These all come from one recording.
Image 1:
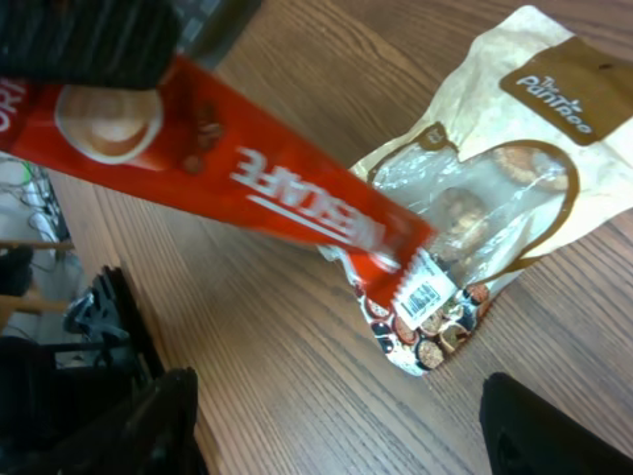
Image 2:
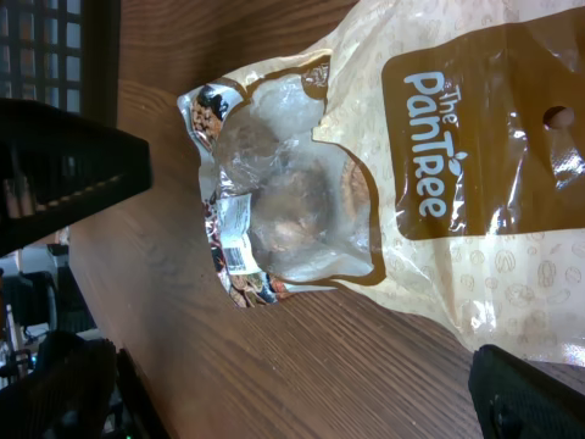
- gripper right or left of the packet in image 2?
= left
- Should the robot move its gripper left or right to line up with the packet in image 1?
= right
